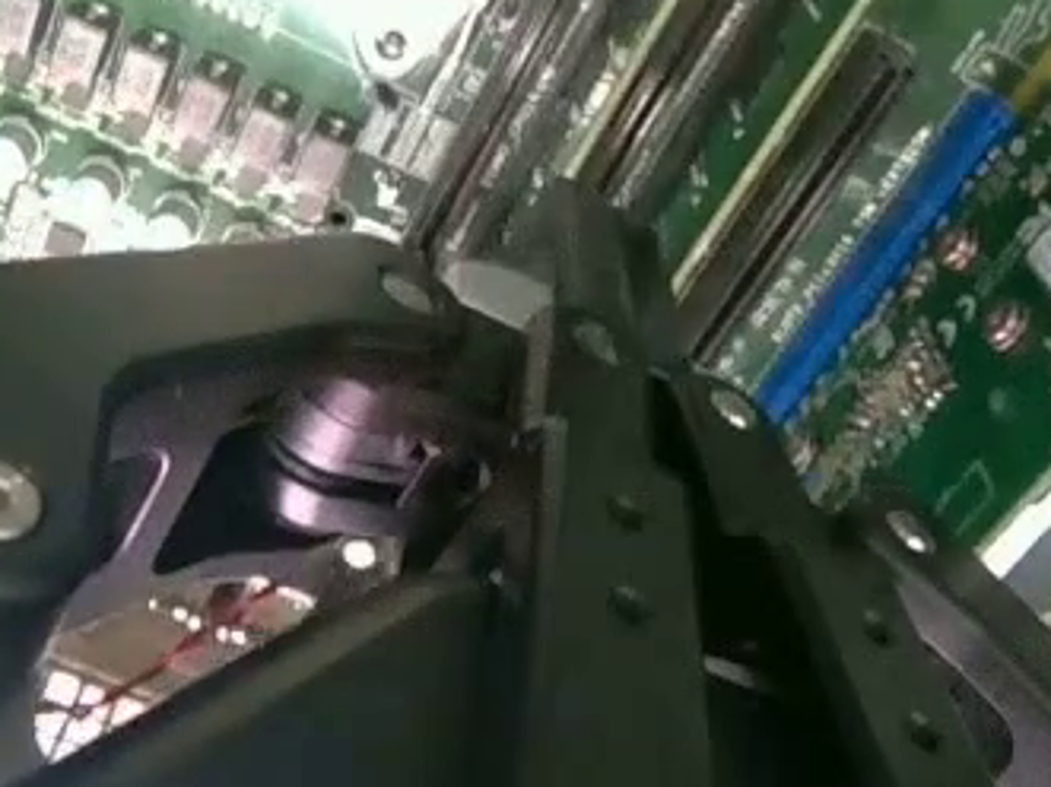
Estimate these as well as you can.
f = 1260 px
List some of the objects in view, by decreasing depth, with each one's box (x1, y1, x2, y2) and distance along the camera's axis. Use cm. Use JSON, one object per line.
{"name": "black RAM slot", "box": [676, 32, 914, 365], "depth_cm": 21.2}
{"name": "cylindrical capacitor", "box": [146, 190, 203, 251], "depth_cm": 21.0}

